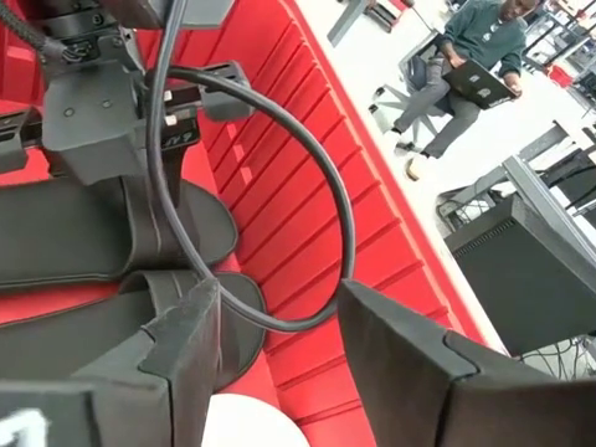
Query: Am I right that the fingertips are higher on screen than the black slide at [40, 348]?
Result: Yes.
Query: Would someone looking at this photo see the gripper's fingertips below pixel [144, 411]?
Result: No.
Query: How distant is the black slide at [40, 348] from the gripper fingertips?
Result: Roughly 22.7 centimetres.
